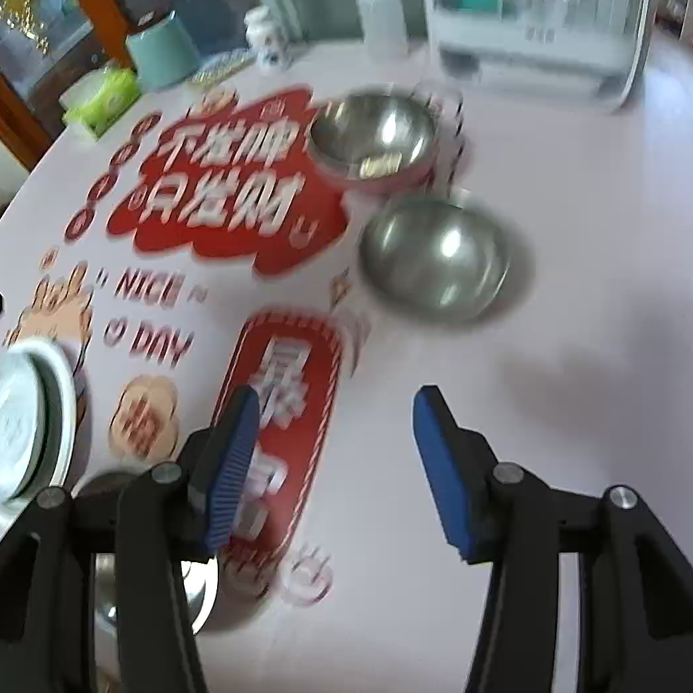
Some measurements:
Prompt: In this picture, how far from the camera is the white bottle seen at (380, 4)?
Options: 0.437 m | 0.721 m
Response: 0.437 m

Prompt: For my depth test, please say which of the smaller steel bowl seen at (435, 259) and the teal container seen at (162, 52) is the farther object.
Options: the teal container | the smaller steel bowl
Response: the teal container

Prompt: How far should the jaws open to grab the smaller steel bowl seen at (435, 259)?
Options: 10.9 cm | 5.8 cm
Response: 10.9 cm

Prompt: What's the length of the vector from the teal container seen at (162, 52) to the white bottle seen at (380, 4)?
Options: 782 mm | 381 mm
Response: 381 mm

